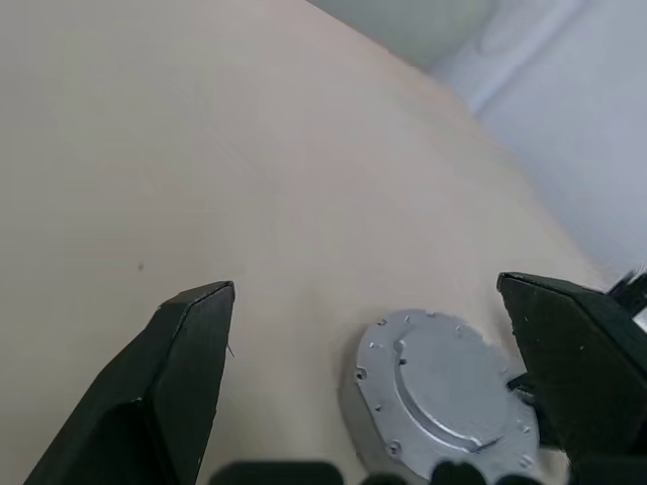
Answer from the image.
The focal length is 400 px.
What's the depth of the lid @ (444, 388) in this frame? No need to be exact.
Approximately 0.18 metres.
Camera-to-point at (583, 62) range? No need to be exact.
Approximately 0.87 metres.
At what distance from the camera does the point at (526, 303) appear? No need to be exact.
Approximately 0.09 metres.
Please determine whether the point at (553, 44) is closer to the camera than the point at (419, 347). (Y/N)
N.
